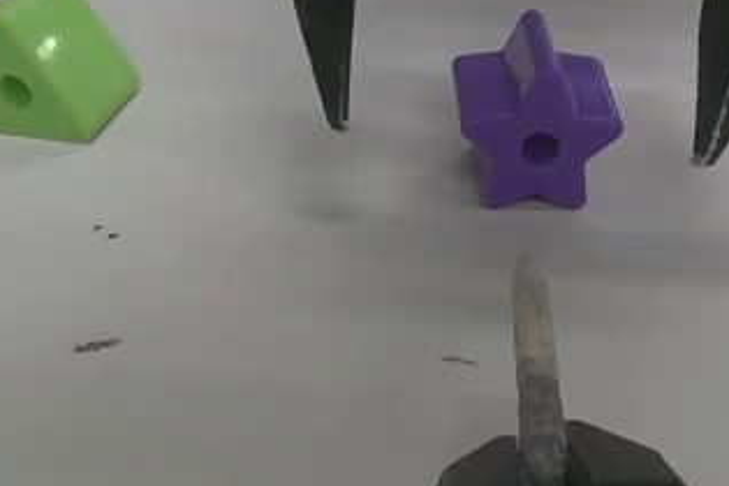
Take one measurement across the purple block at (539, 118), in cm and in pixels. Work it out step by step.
Physical span ≈ 4.0 cm
Edges: (512, 30), (567, 209)
Apparent span = √((567 - 512)² + (209 - 30)²) = 187 px
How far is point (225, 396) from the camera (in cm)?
15.0
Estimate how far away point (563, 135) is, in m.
0.180
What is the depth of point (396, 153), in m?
0.208
